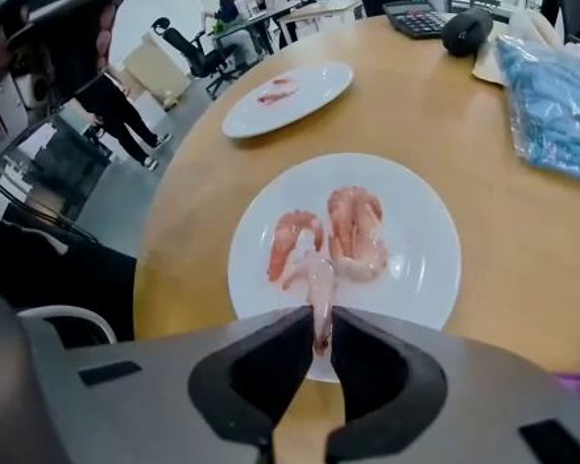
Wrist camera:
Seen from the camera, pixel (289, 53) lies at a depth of 31.4 centimetres.
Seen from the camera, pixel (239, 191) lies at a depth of 18.9 centimetres.
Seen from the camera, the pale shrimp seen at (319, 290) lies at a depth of 13.2 centimetres.
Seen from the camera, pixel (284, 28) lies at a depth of 191.3 centimetres.
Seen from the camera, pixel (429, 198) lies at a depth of 11.0 centimetres.
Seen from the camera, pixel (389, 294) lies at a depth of 10.4 centimetres.
